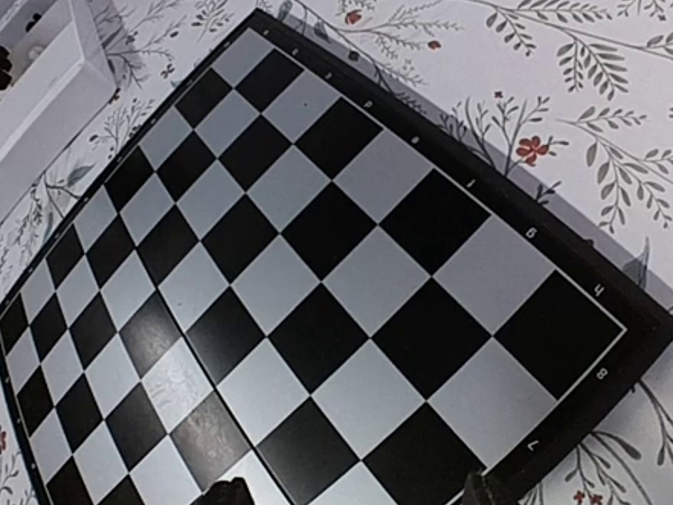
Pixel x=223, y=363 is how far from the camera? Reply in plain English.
The distance between the camera and pixel x=223, y=363 comes out to 8.3 inches.
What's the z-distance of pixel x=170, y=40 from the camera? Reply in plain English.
The distance between the lens and pixel x=170, y=40 is 13.7 inches.
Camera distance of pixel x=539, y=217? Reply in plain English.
In camera coordinates, pixel x=539, y=217 has a depth of 6.9 inches.
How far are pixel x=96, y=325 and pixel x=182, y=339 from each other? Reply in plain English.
The direct distance between pixel x=96, y=325 and pixel x=182, y=339 works out to 2.5 inches.
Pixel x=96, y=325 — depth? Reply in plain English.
Pixel x=96, y=325 lies at roughly 10.0 inches from the camera.
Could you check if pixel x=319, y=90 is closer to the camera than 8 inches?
No.
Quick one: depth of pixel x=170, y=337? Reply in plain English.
From the look of it, pixel x=170, y=337 is 9.0 inches from the camera.
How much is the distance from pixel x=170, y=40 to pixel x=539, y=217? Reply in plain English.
Pixel x=170, y=40 and pixel x=539, y=217 sit about 11.7 inches from each other.
